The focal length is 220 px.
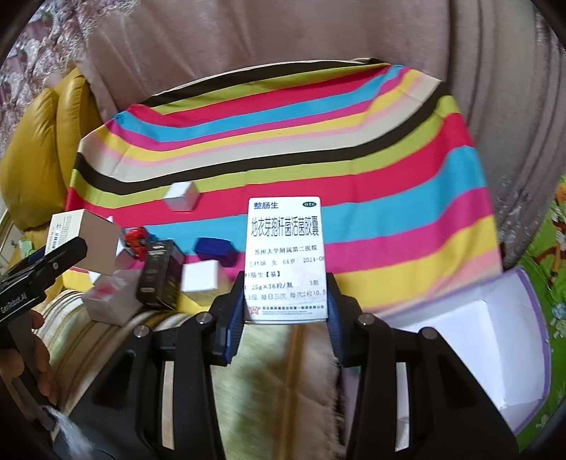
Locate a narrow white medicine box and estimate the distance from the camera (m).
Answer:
(285, 258), 0.106 m

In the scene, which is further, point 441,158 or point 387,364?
point 441,158

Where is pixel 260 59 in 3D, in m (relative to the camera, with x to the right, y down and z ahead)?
(-0.073, -0.462, 0.497)

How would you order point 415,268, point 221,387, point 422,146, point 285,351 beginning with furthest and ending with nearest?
point 422,146 > point 415,268 > point 285,351 > point 221,387

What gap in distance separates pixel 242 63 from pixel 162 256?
22.41 inches

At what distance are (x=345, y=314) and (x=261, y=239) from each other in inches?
2.18

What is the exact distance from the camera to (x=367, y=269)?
0.758 ft

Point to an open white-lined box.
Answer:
(474, 340)

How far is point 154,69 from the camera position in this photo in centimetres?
46.2

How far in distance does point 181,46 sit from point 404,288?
2.459 ft

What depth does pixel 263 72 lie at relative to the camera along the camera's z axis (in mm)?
516

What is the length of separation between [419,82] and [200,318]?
0.52 meters

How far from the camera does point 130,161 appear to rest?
18.51 inches

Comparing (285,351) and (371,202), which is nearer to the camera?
(285,351)

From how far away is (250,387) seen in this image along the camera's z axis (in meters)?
0.12

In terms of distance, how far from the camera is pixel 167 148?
1.728 feet

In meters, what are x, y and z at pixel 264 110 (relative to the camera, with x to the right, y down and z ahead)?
(-0.060, -0.307, 0.554)

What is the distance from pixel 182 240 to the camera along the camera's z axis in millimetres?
297

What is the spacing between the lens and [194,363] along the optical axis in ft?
0.17
